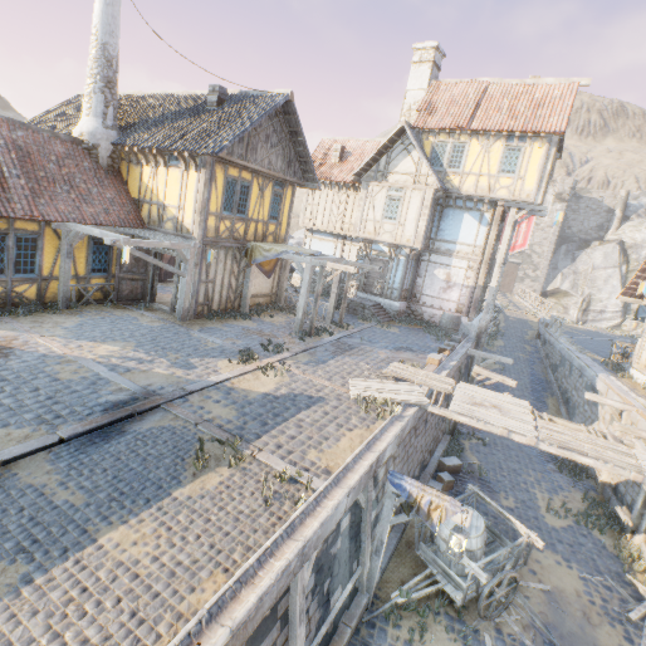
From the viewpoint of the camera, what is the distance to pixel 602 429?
1659 centimetres

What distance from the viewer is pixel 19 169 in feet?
38.2

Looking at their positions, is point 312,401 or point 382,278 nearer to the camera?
point 312,401

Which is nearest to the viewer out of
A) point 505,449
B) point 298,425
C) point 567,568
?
point 298,425

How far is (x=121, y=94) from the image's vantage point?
18.7 metres

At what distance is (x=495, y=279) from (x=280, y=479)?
55.3 ft

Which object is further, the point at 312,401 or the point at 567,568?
the point at 567,568

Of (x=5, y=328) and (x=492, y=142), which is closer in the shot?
(x=5, y=328)

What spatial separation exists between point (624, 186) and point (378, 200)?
75967 millimetres

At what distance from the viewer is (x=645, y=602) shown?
10345 mm

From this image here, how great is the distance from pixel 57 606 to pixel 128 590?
0.68m

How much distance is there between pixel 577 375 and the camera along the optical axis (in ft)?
67.2

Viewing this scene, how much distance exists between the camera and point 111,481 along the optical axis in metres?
6.04

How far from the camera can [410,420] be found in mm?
10193

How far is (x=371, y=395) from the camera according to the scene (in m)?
10.7

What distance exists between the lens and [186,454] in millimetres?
7059

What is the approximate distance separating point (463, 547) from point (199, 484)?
5.09 meters

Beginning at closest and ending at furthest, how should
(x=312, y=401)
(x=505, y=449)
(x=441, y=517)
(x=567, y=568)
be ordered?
1. (x=441, y=517)
2. (x=312, y=401)
3. (x=567, y=568)
4. (x=505, y=449)

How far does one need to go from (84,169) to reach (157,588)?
14376 mm

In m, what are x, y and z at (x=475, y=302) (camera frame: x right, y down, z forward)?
(7.70, -1.12, 20.72)

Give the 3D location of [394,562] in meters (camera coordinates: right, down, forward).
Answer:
(1.69, 5.73, 10.12)

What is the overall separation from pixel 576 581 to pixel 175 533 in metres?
10.6

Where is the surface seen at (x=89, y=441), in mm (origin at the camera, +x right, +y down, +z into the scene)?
(-4004, 2017, 6834)
